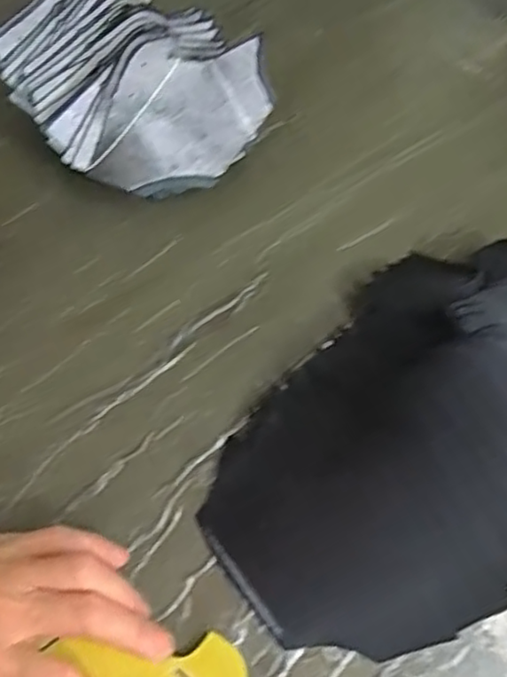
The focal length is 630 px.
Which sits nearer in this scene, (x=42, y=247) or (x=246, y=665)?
(x=246, y=665)

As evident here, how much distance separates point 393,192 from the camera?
46.0cm

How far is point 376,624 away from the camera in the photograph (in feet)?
1.169

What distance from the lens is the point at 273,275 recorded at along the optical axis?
431 millimetres

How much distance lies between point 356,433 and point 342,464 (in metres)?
0.018

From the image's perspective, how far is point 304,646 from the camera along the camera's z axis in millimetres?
356

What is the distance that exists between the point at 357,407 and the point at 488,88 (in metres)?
0.303

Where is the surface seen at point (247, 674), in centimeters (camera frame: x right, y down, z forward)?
(-0.6, 16.3, 34.6)

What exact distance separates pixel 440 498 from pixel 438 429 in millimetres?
34

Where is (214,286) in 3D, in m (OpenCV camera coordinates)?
(-0.029, -0.038, 0.425)

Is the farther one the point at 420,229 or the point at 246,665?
the point at 420,229

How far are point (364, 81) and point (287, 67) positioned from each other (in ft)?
0.206

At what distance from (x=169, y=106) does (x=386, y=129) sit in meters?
0.173

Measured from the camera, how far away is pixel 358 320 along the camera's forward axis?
41.7cm

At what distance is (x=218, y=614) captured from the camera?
357 millimetres

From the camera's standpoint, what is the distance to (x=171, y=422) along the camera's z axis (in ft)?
1.283

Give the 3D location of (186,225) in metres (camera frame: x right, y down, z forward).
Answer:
(-0.050, -0.083, 0.443)

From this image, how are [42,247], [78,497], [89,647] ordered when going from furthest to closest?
[42,247], [78,497], [89,647]

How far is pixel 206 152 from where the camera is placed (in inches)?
16.72

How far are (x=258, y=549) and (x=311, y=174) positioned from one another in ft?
0.846

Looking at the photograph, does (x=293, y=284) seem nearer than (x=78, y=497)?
No

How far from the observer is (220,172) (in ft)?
1.407

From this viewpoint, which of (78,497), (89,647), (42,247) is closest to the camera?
(89,647)
